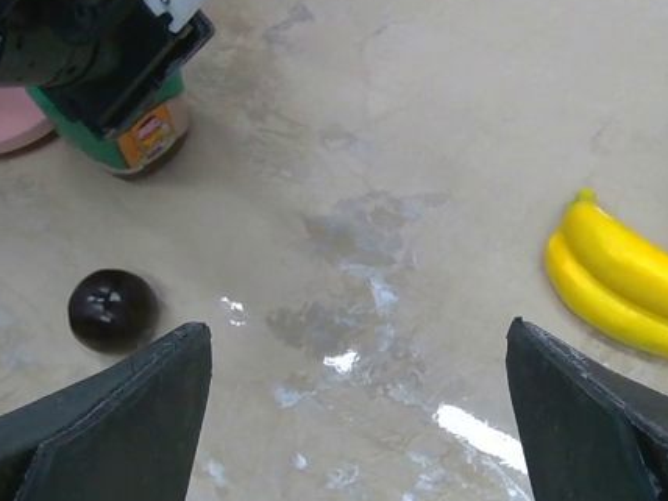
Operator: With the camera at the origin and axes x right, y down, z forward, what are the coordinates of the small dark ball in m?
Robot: (-0.175, 0.032, 0.428)
